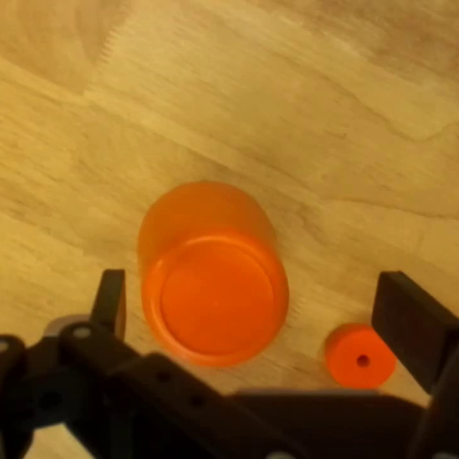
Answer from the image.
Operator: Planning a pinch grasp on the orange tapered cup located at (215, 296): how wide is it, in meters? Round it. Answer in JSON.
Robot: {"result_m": 0.05}
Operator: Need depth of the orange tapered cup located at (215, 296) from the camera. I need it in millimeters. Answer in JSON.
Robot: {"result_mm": 175}
